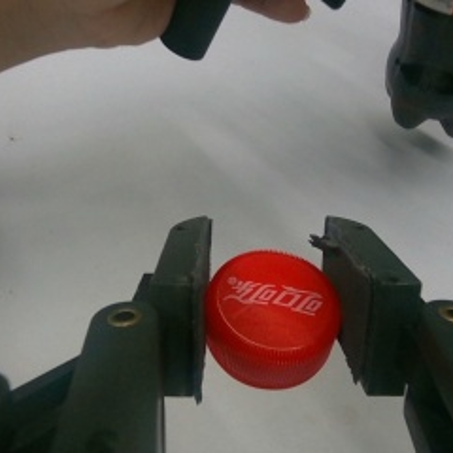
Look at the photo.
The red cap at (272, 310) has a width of 2.6 centimetres.
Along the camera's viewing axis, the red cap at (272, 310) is 7.8 centimetres out.
